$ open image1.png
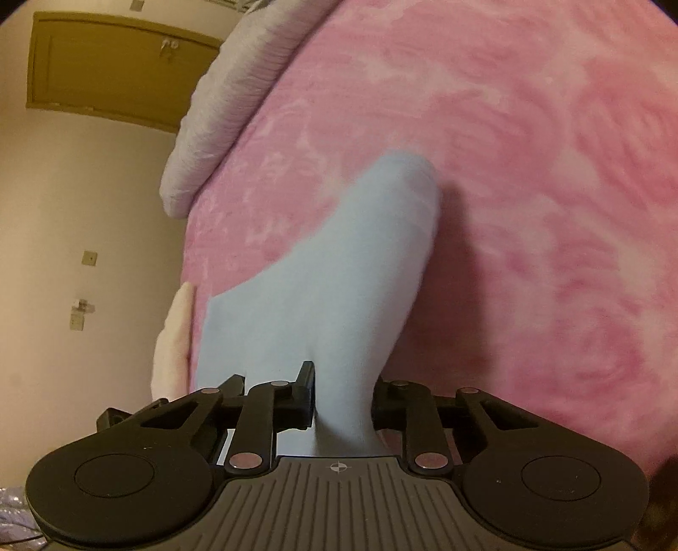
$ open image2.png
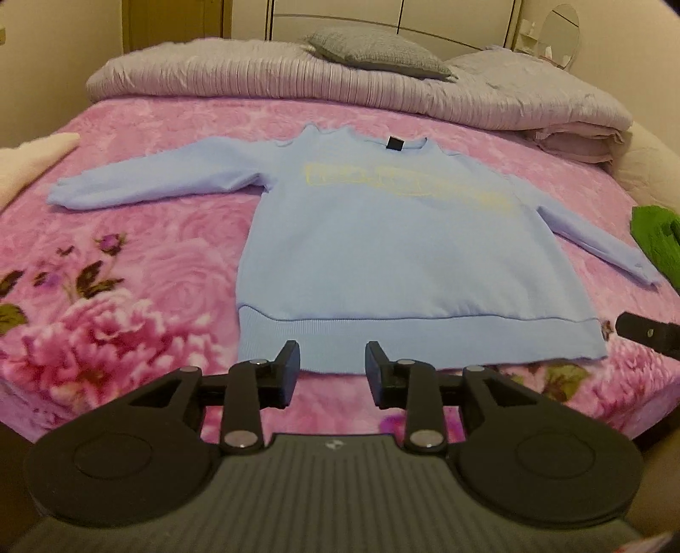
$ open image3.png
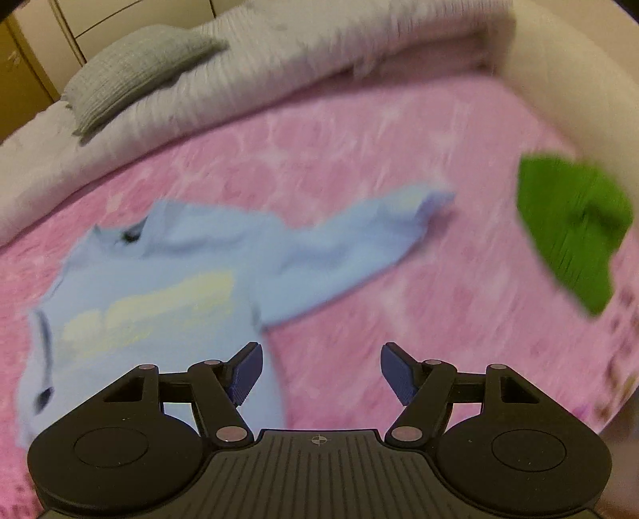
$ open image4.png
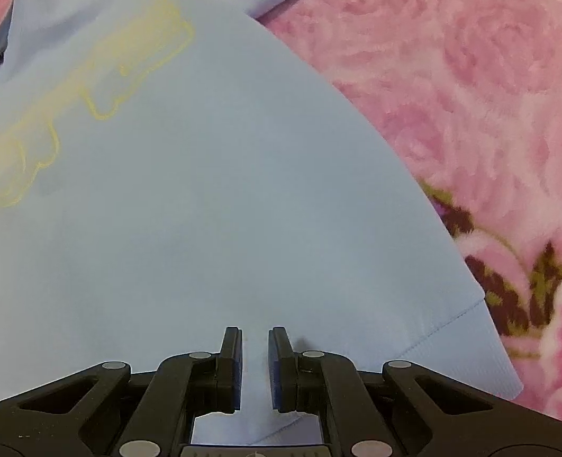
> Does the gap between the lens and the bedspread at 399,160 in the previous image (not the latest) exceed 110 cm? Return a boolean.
false
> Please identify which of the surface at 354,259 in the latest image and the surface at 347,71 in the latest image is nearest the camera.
surface at 354,259 in the latest image
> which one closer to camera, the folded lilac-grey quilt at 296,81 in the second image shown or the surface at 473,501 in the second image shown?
surface at 473,501 in the second image shown
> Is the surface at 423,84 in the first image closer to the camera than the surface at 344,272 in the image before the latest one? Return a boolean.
true
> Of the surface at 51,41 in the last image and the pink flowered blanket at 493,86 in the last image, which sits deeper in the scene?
surface at 51,41 in the last image
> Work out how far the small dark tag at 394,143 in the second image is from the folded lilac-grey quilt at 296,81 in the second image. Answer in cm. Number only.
35.9
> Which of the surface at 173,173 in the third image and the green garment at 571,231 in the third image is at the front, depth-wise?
green garment at 571,231 in the third image
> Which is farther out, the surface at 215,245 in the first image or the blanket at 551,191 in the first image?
surface at 215,245 in the first image
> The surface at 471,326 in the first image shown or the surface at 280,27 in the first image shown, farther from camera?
surface at 280,27 in the first image shown
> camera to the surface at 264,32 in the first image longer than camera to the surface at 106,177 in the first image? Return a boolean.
false
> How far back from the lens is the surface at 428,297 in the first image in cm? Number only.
21.7
